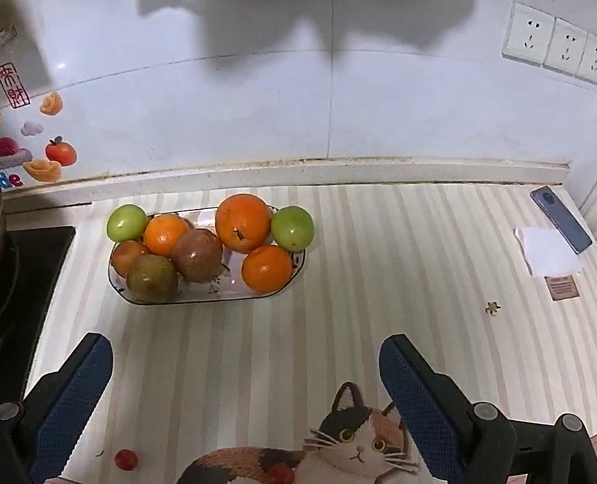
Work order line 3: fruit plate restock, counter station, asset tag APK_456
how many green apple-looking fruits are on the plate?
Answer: There are two green fruits on the plate.
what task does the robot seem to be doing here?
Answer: It looks like the open gripper is about to pick or place fruit at the plate on the counter.
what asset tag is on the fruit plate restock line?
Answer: APK_456
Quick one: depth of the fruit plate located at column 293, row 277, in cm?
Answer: 46.3 cm
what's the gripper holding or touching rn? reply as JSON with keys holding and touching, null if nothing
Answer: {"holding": null, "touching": null}
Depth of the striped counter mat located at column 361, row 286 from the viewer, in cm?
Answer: 47.0 cm
